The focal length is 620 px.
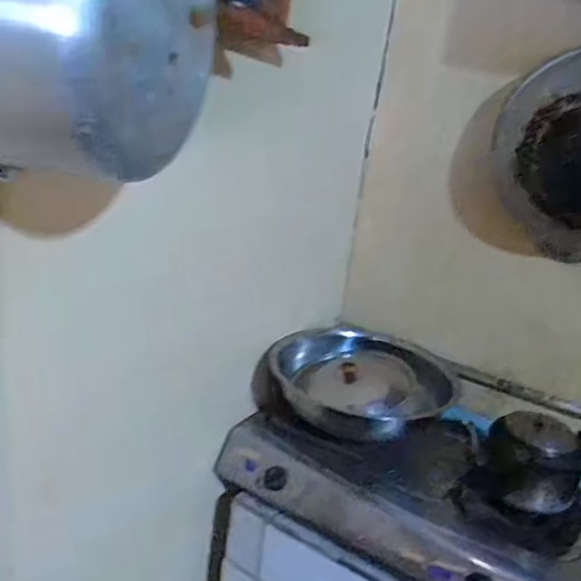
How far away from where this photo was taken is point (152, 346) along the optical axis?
56.92 inches

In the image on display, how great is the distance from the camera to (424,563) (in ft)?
3.559

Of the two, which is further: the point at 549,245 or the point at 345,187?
the point at 345,187

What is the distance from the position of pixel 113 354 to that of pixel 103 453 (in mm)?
232

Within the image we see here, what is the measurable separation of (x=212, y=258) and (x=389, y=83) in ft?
1.910

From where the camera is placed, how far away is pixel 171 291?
145.6 centimetres

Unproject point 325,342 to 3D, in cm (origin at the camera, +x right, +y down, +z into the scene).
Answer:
(8.1, 11.9, 142.8)

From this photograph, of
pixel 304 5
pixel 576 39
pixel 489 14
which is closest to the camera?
pixel 576 39

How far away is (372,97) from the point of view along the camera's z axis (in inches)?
56.90

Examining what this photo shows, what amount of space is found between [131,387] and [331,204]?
25.29 inches

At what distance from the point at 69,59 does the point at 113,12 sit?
5.2cm

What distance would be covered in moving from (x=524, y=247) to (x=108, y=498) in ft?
3.679

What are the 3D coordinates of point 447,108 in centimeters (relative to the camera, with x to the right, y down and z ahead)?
(34.5, -39.9, 135.4)

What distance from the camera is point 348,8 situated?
56.32 inches

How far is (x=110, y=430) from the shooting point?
1.433 meters

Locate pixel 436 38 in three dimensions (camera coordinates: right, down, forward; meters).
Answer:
(0.312, -0.537, 1.317)

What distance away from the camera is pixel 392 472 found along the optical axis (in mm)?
1171

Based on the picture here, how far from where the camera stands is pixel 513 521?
107.5 centimetres

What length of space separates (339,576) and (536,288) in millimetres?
806

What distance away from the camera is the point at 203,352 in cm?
146.4

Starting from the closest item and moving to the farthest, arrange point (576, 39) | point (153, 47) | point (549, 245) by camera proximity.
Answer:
point (153, 47), point (576, 39), point (549, 245)

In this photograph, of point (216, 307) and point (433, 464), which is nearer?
point (433, 464)
